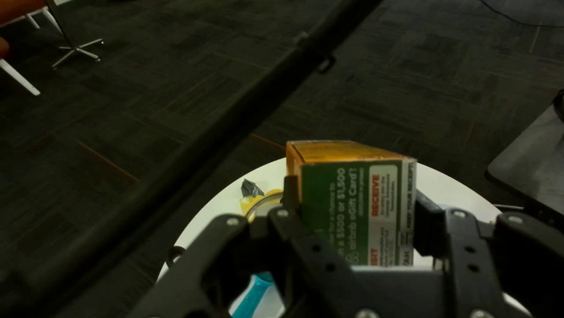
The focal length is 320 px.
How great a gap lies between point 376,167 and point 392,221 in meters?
0.024

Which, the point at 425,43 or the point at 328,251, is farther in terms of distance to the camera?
the point at 425,43

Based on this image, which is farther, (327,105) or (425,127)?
(327,105)

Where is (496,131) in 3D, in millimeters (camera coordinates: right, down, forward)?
(1141, -153, 1739)

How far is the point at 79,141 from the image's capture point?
2.010 metres

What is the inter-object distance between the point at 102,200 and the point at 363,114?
1.515 m

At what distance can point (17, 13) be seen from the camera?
2712 millimetres

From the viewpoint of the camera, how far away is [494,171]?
0.578 meters

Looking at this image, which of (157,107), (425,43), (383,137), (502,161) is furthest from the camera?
(425,43)

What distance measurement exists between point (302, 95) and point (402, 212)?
2047mm

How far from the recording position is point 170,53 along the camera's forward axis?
2.718m

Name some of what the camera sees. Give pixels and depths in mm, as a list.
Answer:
- box (347, 187): 135 mm

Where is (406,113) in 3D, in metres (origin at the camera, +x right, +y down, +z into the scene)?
(0.721, -0.273, 1.912)

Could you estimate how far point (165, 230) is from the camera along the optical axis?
1.484 meters

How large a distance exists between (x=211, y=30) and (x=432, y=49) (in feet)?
6.247

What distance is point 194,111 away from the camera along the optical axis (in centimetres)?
211.1

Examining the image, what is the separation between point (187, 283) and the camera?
0.288ft

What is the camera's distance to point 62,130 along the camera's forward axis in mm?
2100
